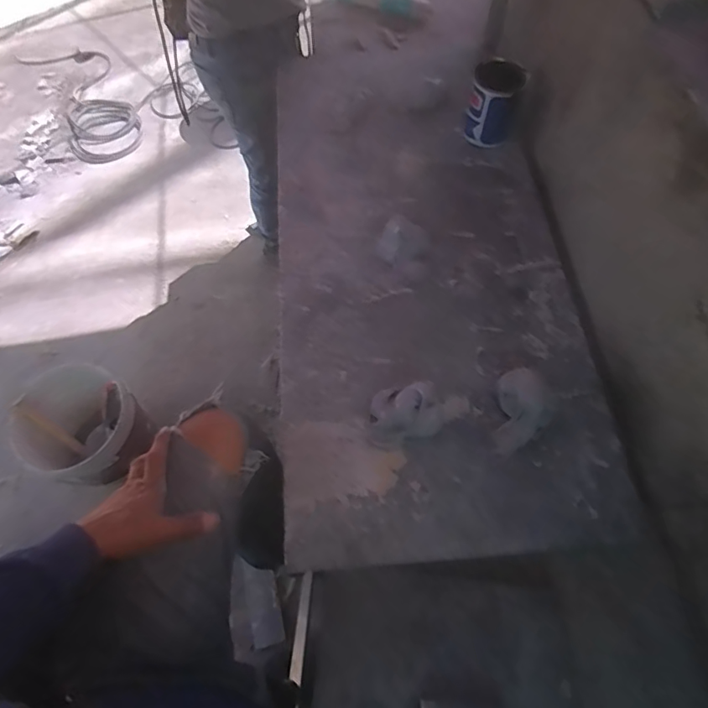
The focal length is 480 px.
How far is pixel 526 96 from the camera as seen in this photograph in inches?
36.45

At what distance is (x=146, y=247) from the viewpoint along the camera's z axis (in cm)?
186.6

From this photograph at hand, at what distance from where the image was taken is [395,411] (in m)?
0.684

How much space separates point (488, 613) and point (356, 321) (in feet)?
1.496

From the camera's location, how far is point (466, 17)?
115.5cm

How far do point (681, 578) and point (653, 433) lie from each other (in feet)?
0.585

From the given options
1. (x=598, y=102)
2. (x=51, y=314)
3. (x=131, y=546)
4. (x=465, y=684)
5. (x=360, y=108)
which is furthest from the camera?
(x=51, y=314)

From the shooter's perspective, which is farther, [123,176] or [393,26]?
[123,176]

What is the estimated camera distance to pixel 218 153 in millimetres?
2083

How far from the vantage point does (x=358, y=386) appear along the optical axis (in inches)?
28.80

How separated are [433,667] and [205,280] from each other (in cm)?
148.7

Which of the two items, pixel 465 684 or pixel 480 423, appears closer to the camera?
pixel 465 684

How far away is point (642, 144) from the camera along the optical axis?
636 mm

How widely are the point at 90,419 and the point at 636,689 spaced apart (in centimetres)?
145.1

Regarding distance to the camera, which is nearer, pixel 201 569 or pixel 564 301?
pixel 201 569

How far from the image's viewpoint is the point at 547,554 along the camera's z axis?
0.639m

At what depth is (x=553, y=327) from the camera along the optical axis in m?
0.781

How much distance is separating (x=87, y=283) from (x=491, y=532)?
1729 mm

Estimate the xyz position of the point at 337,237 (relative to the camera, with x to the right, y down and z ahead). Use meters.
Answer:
(-0.030, -0.212, 0.867)

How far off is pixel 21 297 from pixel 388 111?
5.144 ft

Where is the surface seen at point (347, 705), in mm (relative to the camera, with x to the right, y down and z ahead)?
(-8, 421, 571)

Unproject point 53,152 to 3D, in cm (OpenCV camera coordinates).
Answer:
(-131.0, -87.9, 207.4)

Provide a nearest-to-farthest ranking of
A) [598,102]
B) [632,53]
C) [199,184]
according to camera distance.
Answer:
[632,53] → [598,102] → [199,184]
